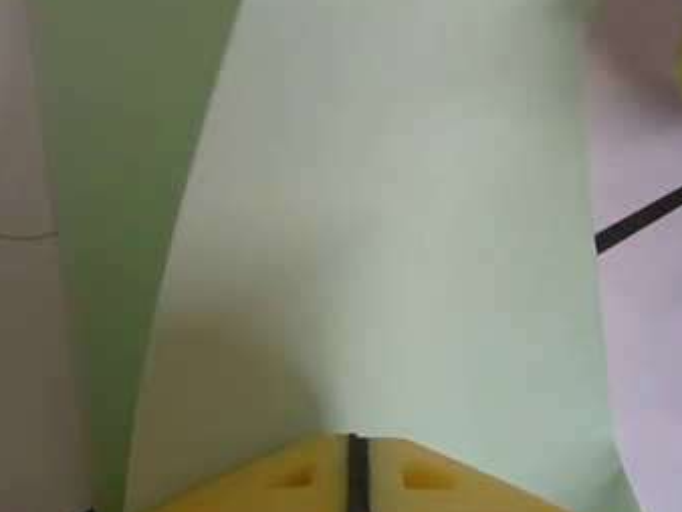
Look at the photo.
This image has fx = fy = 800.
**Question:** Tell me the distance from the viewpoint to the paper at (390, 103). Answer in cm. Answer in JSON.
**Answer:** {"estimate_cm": 9.3}

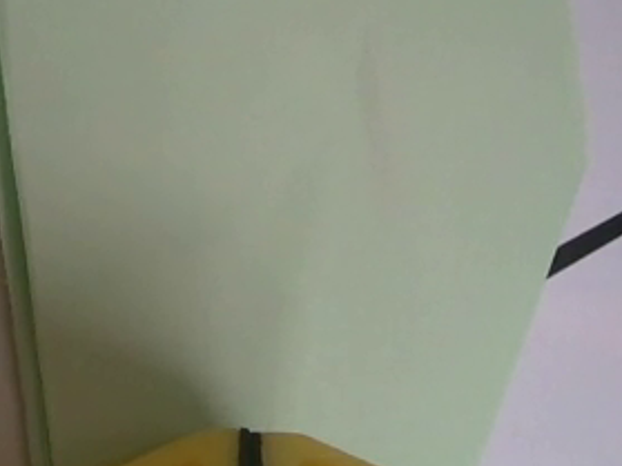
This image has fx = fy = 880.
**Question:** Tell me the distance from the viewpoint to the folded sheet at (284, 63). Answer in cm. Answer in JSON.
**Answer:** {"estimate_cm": 10.3}

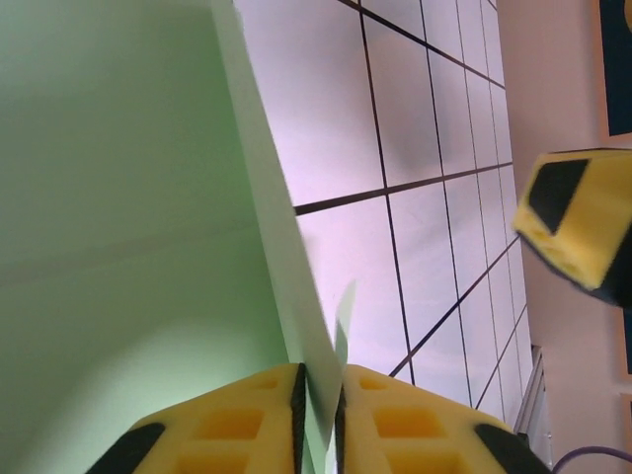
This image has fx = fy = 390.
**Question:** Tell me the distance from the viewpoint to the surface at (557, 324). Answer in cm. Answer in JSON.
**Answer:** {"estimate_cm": 60.3}

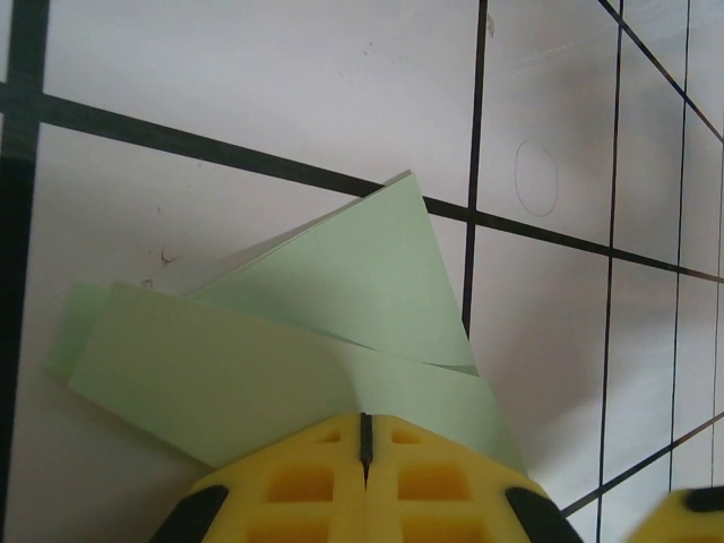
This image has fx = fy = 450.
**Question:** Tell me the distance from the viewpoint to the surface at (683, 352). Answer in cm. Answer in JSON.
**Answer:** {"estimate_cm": 26.4}

